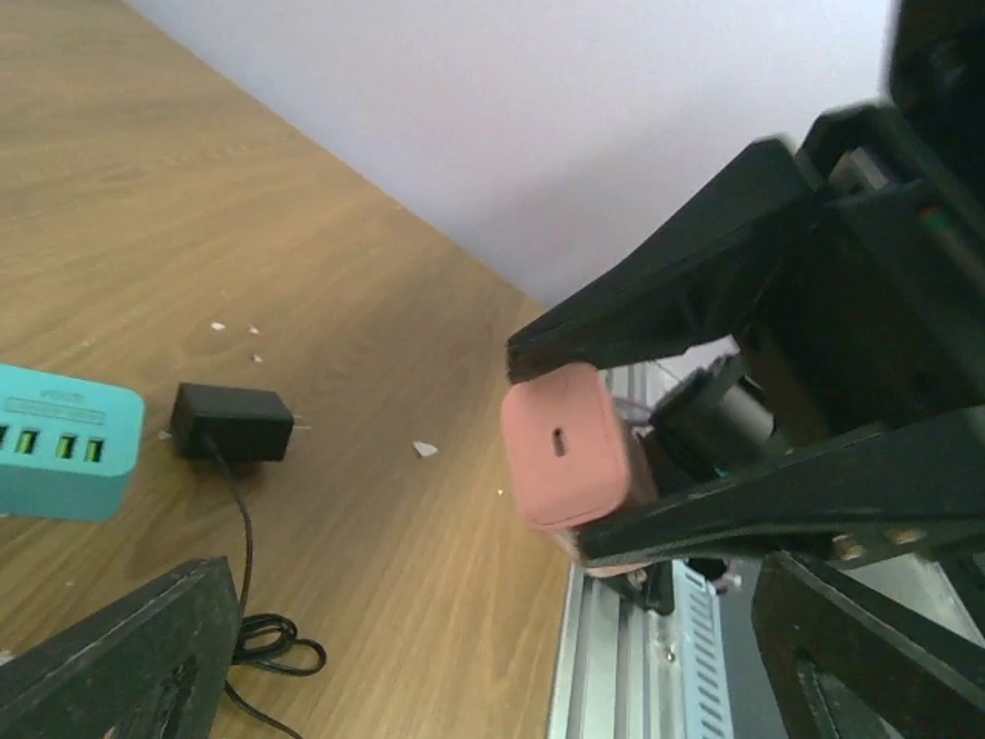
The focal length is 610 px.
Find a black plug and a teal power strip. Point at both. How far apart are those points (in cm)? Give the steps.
Black plug: at (248, 424), depth: about 28.7 cm
Teal power strip: at (70, 431), depth: about 23.5 cm
Difference across the image: about 5.0 cm
Depth difference = 28.7 - 23.5 = 5.2 cm
Distance = sqrt(difference across the image^2 + depth difference^2) = sqrt(5.0^2 + 5.2^2) = 7.2 cm
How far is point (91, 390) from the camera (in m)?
0.253
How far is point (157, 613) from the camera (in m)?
0.074
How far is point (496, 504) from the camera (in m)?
0.401
